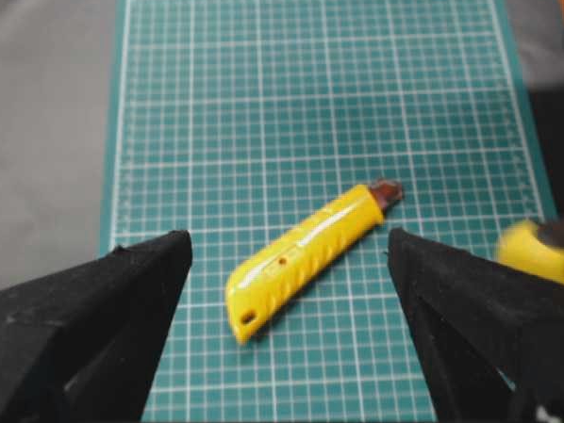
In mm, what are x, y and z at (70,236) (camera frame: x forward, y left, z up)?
(374, 129, -16)

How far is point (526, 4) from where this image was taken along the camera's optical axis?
0.438m

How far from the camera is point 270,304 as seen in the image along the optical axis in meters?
0.342

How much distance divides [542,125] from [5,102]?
1.167 ft

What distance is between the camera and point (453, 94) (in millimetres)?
410

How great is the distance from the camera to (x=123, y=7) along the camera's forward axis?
440 mm

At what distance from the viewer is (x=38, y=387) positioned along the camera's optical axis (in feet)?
0.247

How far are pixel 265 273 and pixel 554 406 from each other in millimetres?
265

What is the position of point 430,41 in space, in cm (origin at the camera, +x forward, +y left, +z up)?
(42.6, -10.2, 11.7)

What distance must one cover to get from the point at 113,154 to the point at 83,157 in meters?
0.019

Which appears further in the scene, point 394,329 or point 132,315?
point 394,329

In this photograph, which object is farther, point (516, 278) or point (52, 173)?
point (52, 173)

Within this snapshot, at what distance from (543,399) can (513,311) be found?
14mm

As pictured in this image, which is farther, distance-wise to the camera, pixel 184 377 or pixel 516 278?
pixel 184 377

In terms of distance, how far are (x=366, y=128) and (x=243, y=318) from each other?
0.150 m

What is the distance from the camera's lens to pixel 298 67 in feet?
1.374

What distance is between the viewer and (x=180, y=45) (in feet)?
1.399

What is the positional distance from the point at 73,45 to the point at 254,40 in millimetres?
126

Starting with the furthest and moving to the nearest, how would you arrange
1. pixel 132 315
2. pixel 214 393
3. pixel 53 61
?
1. pixel 53 61
2. pixel 214 393
3. pixel 132 315

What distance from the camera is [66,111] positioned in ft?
1.339

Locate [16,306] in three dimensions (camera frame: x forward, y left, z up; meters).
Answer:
(0.088, 0.038, -0.014)

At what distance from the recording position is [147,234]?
37.4cm

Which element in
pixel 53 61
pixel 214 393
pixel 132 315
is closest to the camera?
pixel 132 315
